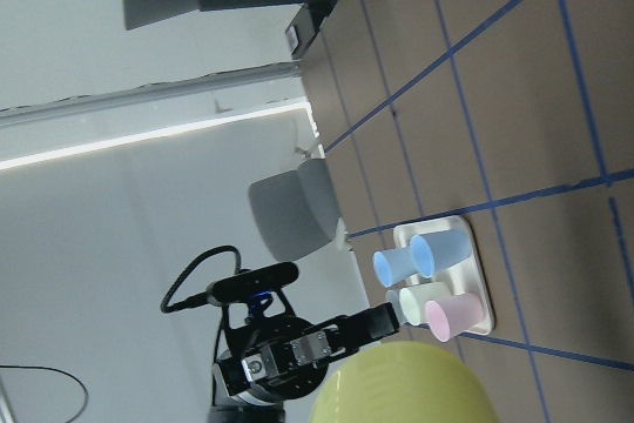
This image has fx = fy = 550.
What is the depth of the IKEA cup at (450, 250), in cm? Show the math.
True span ≈ 10.6 cm
Opposite edges: (413, 258), (471, 246)
Apparent span = sqrt((471 - 413)^2 + (258 - 246)^2) = 59 px
Depth = focal length * true span / apparent span = 550 * 10.6 / 59 = 98.8 cm
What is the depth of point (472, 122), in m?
0.84
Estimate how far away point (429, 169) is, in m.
1.01
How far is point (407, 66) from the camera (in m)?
0.97
